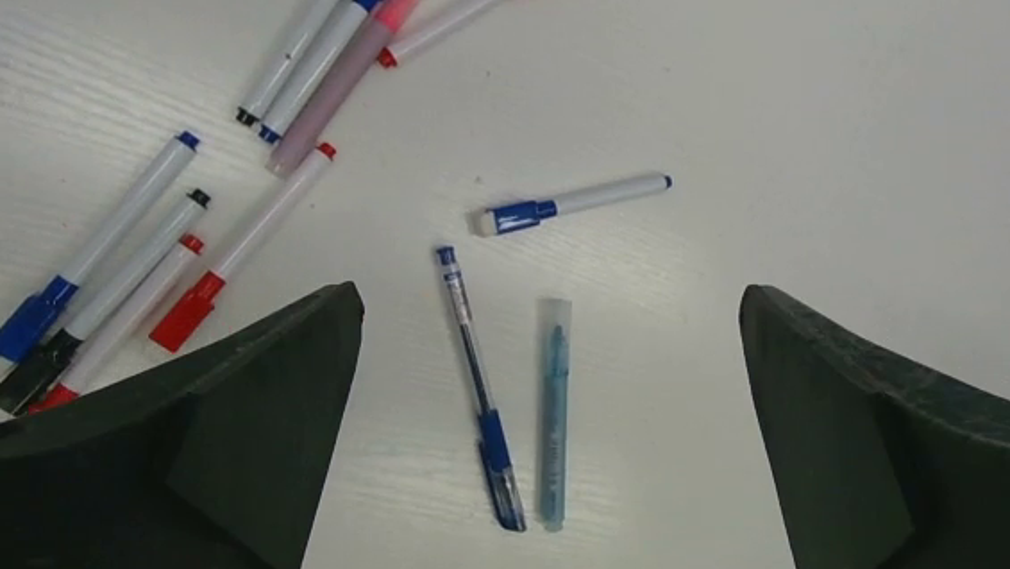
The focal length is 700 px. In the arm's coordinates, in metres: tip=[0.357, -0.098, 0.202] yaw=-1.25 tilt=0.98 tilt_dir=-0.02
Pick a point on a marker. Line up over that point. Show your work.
Marker: pixel (181, 322)
Spot straight below the gripper: (380, 259)
Error right in the picture ≈ -0.081 m
Error up in the picture ≈ -0.022 m
Picture right, in the arm's axes = (cos(yaw), sin(yaw)) = (cos(-1.25), sin(-1.25)) = (0.315, -0.949)
Picture up, in the arm's axes = (-sin(yaw), cos(yaw)) = (0.949, 0.315)
Move = error right × picture right + error up × picture up = -0.081 × (0.315, -0.949) + (-0.022) × (0.949, 0.315) = (-0.046, 0.070) m
Goal = tip + move = (0.357, -0.098) + (-0.046, 0.070) = (0.311, -0.028) m
Length of the move = √((-0.046)² + 0.070²) = 0.084 m
Already lined up (within 0.02 m)? 0.084 ≥ 0.02, so no
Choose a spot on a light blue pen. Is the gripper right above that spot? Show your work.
Light blue pen: pixel (555, 462)
Spot straight below the gripper: (380, 259)
Error right in the picture ≈ 0.087 m
Error up in the picture ≈ -0.106 m
Picture right, in the arm's axes = (cos(yaw), sin(yaw)) = (cos(-1.25), sin(-1.25)) = (0.315, -0.949)
Picture up, in the arm's axes = (-sin(yaw), cos(yaw)) = (0.949, 0.315)
Move = error right × picture right + error up × picture up = 0.087 × (0.315, -0.949) + (-0.106) × (0.949, 0.315) = (-0.073, -0.116) m
Goal = tip + move = (0.357, -0.098) + (-0.073, -0.116) = (0.284, -0.214) m
Length of the move = √((-0.073)² + (-0.116)²) = 0.137 m
Lined up (within 0.02 m)? 0.137 ≥ 0.02, so no
